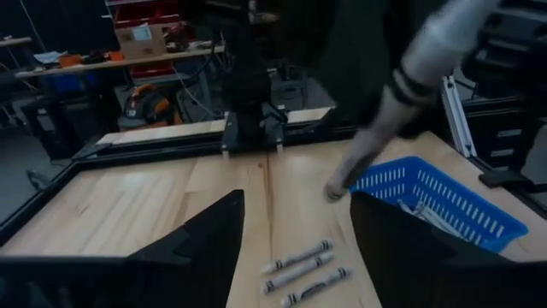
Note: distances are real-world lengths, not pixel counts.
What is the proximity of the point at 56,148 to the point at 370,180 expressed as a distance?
3.030 metres

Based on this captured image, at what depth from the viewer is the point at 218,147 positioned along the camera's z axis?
560mm

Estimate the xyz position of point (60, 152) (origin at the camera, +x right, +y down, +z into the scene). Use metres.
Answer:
(-1.991, -0.036, 2.540)

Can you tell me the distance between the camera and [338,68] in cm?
8.2

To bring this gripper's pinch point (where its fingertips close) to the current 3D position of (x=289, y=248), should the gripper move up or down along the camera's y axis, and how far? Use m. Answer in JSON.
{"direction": "down", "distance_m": 0.093}

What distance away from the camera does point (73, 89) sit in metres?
2.659

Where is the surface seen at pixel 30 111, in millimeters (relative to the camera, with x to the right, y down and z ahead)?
(-2151, -395, 2407)

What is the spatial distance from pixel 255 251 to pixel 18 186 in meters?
2.819

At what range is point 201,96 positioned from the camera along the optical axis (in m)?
2.999

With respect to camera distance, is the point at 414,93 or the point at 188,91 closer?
the point at 414,93

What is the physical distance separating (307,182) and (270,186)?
0.060 meters

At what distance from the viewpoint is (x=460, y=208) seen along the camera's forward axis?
31.5 cm

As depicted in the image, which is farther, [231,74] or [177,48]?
[177,48]

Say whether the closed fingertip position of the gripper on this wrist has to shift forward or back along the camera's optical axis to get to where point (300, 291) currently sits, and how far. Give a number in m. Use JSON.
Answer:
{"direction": "forward", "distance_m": 0.176}

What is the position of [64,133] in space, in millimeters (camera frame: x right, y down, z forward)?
(-1876, -210, 2441)

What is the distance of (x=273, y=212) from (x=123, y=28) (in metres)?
2.515

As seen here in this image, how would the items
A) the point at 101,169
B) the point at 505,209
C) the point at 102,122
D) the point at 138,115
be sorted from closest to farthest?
1. the point at 505,209
2. the point at 101,169
3. the point at 138,115
4. the point at 102,122

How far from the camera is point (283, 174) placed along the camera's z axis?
47.8 centimetres

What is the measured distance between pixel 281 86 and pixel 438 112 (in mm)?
2487

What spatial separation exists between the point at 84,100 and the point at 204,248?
2.899m

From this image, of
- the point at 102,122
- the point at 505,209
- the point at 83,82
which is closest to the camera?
the point at 505,209

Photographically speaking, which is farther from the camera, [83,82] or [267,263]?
[83,82]

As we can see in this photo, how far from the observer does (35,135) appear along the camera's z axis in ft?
8.116

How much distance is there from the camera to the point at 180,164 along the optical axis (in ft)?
1.790

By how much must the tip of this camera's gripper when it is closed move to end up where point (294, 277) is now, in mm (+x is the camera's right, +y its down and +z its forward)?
(11, 113, 192)

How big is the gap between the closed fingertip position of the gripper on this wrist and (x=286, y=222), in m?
0.276

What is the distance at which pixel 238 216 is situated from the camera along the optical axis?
3.58 inches
